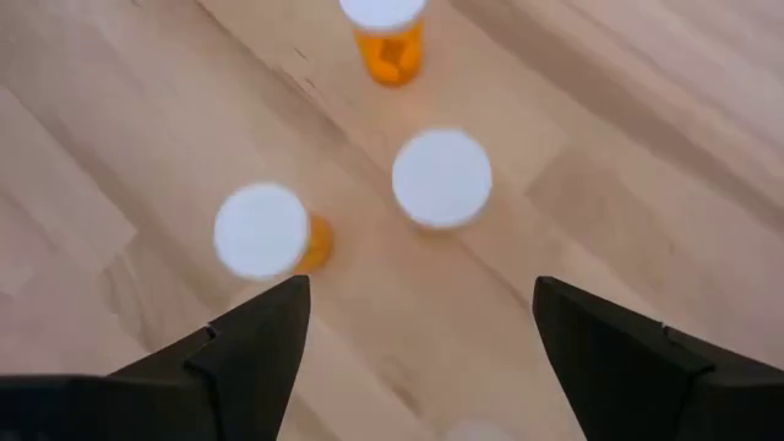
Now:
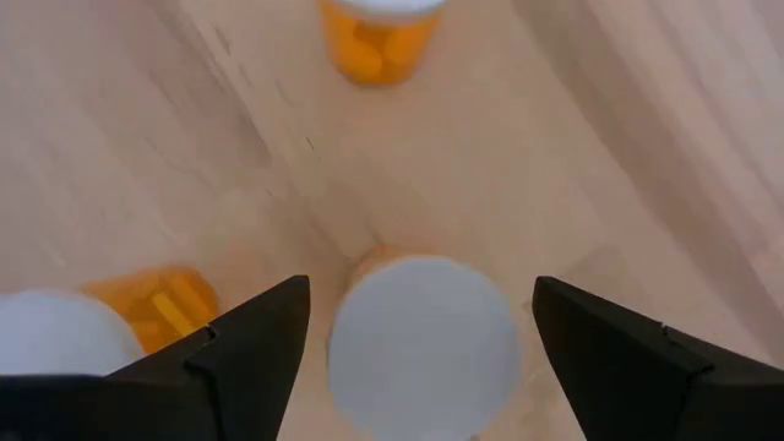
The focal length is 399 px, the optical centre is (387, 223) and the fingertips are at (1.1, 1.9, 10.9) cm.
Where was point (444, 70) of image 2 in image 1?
[439, 66]
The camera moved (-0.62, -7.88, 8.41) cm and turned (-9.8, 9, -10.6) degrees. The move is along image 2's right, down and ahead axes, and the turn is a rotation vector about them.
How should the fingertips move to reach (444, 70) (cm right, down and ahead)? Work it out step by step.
Match in image 1: (439, 66)
Lens distortion: small
With the camera's turn undone = (439, 66) rotated by (9.8, -9, 10.6) degrees = (414, -8)
Disparity in y = -8 - 70 = -78 px
Pixels from centre = -8 - 223 = -231 px
Depth = (focal length * move down - pixels from centre * move ahead) / disparity = (399 * (-7.88) - (-231) * 8.41) / (-78) = (-3144.12 - (-1942.71)) / (-78) = -1201.41 / (-78) = 15.4 cm
Right of the camera = (x - centre x) * depth / focal length = (444 - 387) * 15.4 / 399 = 2.2 cm
Down from the camera = (y - centre y) * depth / focal length = (70 - 223) * 15.4 / 399 = -5.9 cm
From the fingertips = (right, down, depth) - fingertips = (2.2, -5.9, 15.4) - (1.1, 1.9, 10.9) = (1.1, -7.8, 4.5) cm
Would the fingertips close on that exact spot? no
